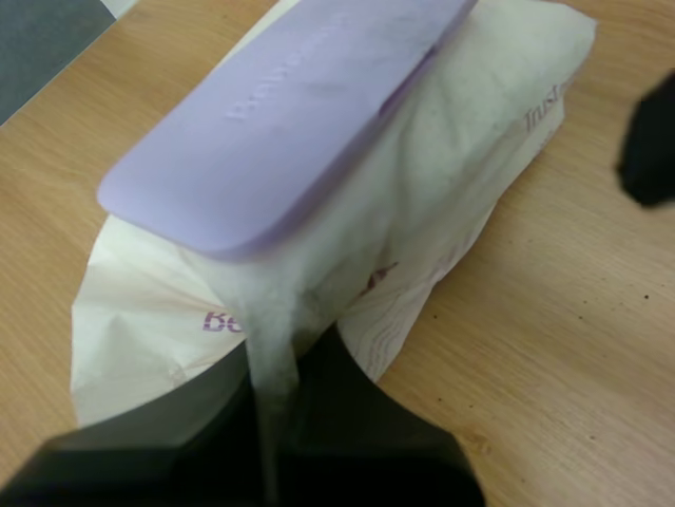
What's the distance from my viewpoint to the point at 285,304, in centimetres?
The camera is 9.7 cm from the point at 285,304.
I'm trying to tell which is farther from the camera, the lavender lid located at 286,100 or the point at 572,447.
Farther: the point at 572,447
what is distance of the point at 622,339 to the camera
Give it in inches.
About 5.9 in from the camera.
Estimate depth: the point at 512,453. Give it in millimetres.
Maybe 142 mm.
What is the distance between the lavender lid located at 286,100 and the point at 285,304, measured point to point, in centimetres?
I'd say 5.4 cm.
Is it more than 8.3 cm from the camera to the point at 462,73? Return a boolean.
true
